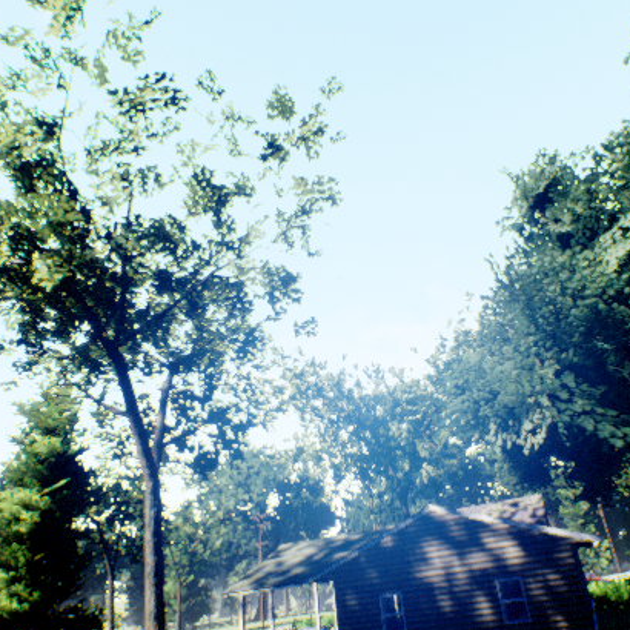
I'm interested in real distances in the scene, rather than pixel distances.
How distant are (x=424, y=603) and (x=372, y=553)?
2.98 m

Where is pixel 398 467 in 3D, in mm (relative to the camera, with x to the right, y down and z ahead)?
(7277, 13125, 40226)

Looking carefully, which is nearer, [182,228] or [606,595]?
[182,228]

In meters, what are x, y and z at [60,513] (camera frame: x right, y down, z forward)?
(-12.89, 10.41, 26.26)

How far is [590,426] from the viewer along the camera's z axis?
68.2 ft

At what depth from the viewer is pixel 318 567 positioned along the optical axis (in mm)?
22412

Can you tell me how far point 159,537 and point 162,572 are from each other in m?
1.13

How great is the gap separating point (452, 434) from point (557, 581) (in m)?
23.3

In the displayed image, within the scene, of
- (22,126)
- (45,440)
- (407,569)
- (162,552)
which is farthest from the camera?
(45,440)

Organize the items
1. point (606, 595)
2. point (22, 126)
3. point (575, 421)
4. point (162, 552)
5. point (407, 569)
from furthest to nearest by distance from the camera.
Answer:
point (606, 595), point (575, 421), point (407, 569), point (162, 552), point (22, 126)

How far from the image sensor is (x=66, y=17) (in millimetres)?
14764

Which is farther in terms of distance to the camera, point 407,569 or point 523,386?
point 523,386

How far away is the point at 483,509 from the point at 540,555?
44.6 m

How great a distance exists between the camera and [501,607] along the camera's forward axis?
17533 mm

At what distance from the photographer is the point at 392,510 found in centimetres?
4187

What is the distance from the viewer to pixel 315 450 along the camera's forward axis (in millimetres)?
47371

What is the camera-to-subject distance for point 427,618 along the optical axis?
61.2 feet

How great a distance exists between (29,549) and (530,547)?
23874 millimetres

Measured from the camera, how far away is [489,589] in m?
18.0

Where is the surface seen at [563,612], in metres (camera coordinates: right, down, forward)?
(9.27, 11.12, 16.52)

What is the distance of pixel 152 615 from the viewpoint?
15706mm

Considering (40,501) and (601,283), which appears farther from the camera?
(40,501)

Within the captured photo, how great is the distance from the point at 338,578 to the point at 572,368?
16331 mm
